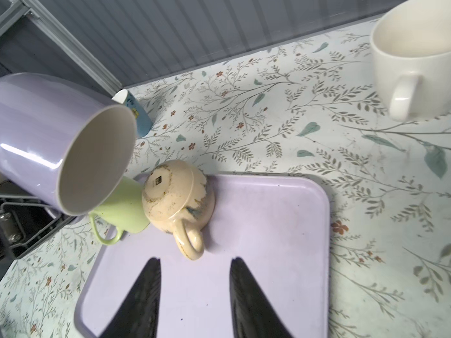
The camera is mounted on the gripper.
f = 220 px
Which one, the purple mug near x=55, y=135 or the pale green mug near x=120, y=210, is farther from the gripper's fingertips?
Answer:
pale green mug
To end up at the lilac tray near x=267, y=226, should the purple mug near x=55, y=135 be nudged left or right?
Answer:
right
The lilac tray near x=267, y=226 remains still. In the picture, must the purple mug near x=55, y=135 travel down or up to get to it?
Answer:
down
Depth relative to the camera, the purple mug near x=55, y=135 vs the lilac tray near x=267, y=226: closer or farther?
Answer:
closer
